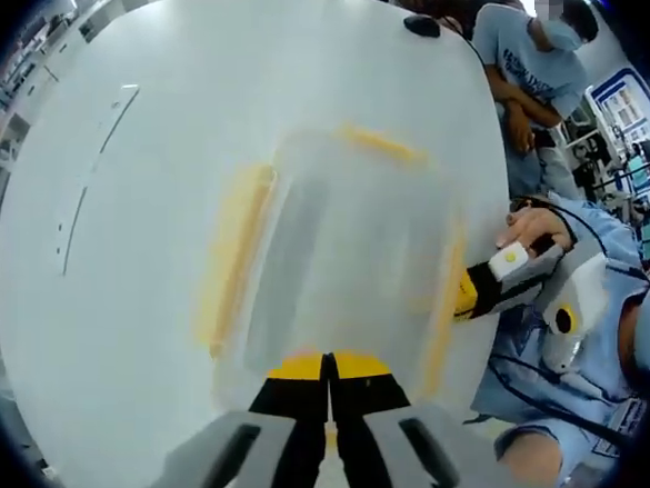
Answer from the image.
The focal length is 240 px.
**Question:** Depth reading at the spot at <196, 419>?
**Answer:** about 6.4 in

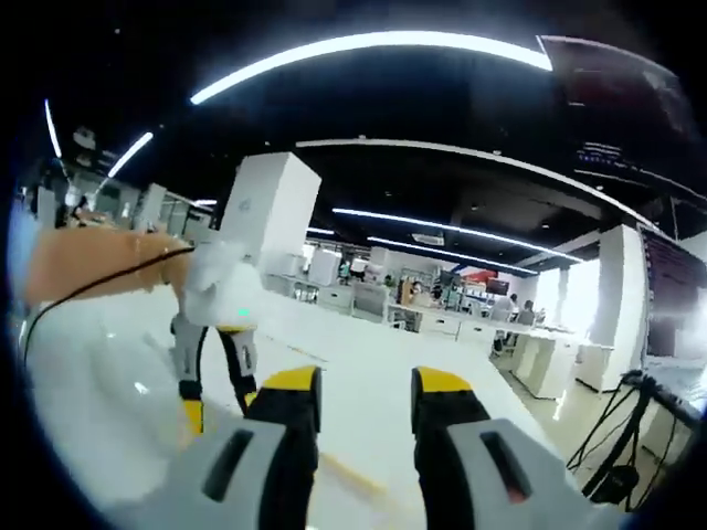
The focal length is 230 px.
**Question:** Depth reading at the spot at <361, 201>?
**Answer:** about 157.8 in

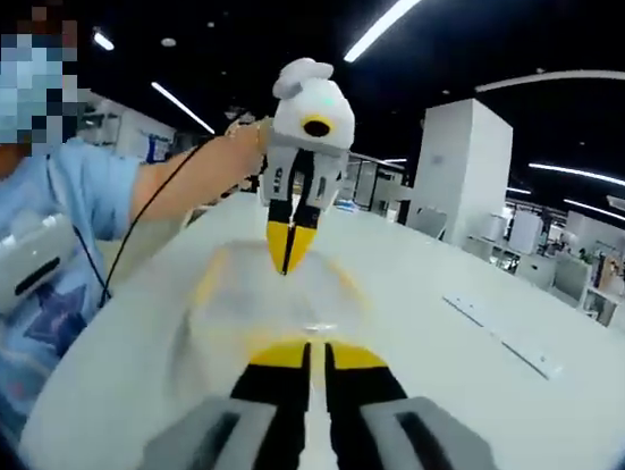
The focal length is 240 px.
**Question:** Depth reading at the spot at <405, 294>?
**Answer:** about 16.4 in

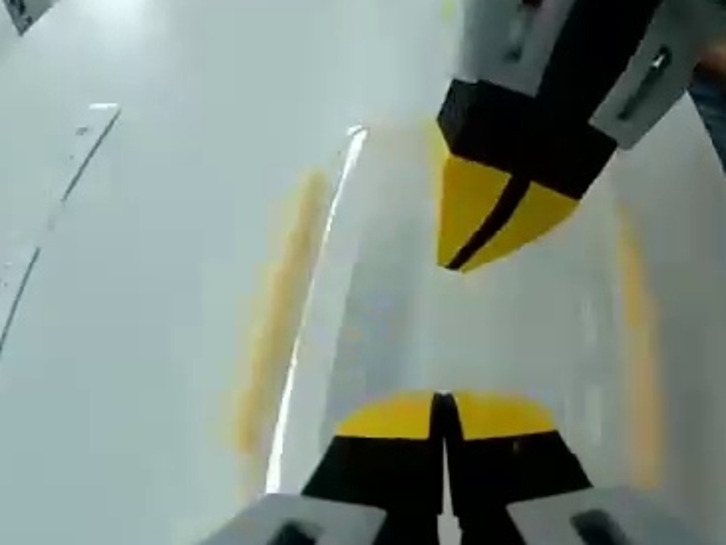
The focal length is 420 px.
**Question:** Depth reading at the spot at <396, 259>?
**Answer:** about 9.6 in

